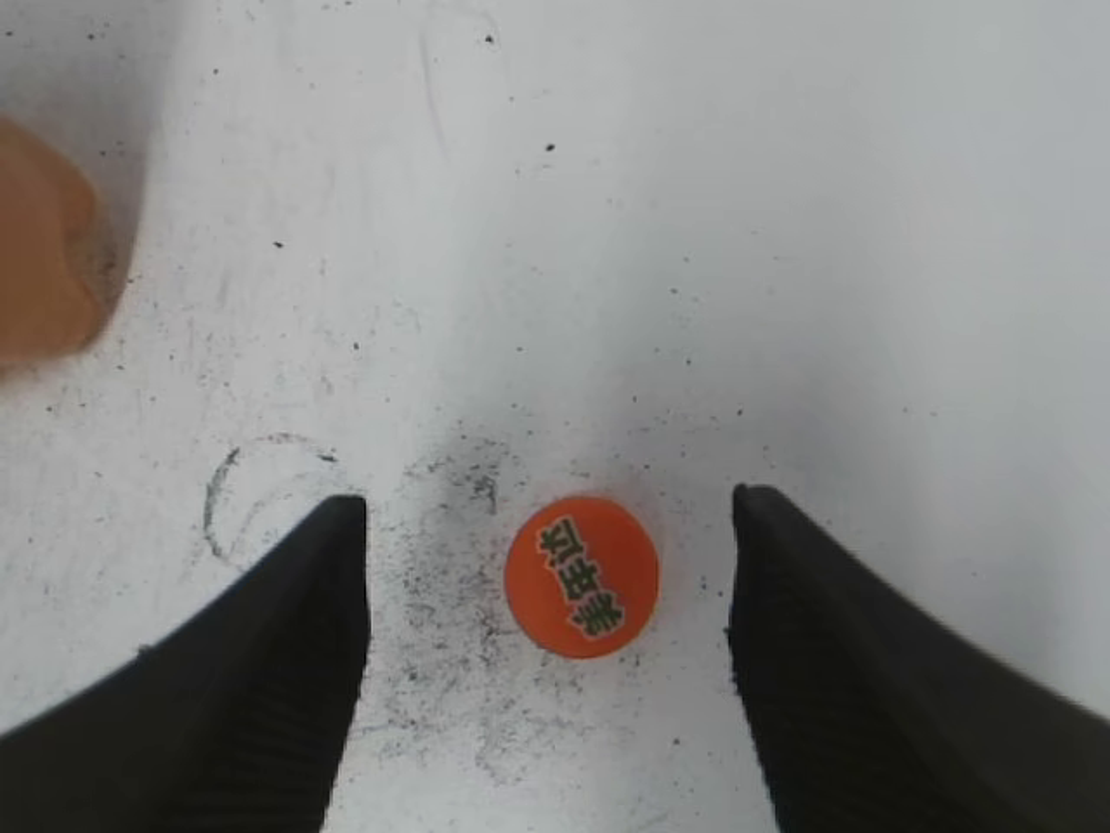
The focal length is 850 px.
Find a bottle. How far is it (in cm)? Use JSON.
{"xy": [44, 261], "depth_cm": 15.5}
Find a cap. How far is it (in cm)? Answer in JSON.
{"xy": [581, 578], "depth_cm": 15.4}
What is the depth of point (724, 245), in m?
0.173
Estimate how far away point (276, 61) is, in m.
0.188
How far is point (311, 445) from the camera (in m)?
0.174
